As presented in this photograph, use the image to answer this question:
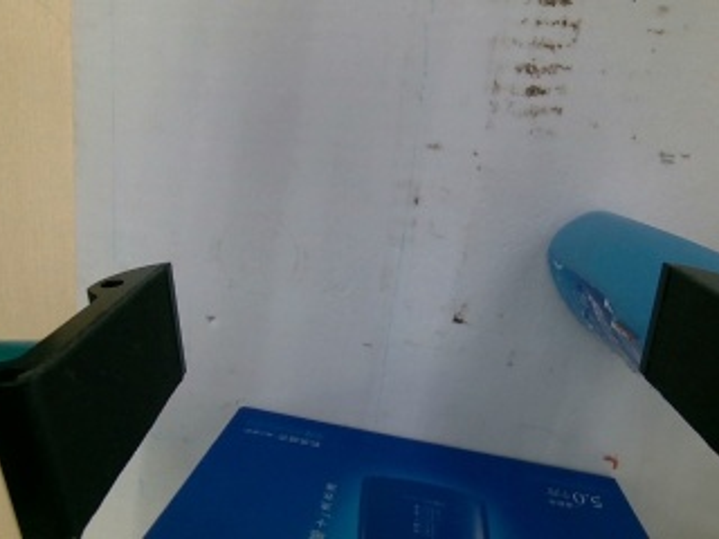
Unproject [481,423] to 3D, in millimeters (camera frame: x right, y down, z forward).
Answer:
(78, 98, 309)

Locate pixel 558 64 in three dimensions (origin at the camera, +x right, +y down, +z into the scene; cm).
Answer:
(10.5, -10.9, 25.6)

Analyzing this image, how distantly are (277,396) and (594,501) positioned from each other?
0.663ft

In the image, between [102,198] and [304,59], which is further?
[102,198]

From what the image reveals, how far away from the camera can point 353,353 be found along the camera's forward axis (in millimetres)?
308

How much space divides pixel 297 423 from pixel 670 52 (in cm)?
30.0

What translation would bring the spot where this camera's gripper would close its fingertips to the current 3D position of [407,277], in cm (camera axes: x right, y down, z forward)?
(1.7, -0.3, 17.9)

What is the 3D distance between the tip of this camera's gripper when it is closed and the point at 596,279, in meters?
0.133

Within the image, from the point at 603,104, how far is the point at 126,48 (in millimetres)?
268

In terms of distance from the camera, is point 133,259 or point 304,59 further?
point 133,259

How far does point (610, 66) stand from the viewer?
0.830 feet

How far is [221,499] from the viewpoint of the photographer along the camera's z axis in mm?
241

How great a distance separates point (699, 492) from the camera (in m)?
0.304

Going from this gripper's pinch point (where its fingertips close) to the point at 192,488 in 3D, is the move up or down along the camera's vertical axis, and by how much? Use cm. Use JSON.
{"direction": "down", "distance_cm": 10.3}

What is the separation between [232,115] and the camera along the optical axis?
0.282m

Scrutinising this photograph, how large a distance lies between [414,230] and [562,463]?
17.9 centimetres

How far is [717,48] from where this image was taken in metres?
0.245

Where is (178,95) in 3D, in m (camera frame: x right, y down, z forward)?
(-0.105, -0.101, 0.283)

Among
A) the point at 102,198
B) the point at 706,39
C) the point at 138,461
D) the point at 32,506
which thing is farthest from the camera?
the point at 138,461

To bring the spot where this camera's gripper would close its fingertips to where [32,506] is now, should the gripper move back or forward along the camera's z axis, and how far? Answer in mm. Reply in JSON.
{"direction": "back", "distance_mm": 52}

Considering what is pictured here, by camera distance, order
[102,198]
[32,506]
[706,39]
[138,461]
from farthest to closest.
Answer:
[138,461]
[102,198]
[706,39]
[32,506]

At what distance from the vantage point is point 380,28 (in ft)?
0.859

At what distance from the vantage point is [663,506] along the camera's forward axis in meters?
0.309

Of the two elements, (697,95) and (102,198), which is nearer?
(697,95)

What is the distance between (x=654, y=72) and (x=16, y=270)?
0.401 meters

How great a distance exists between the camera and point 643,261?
0.191m

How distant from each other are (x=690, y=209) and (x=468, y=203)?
0.122 m
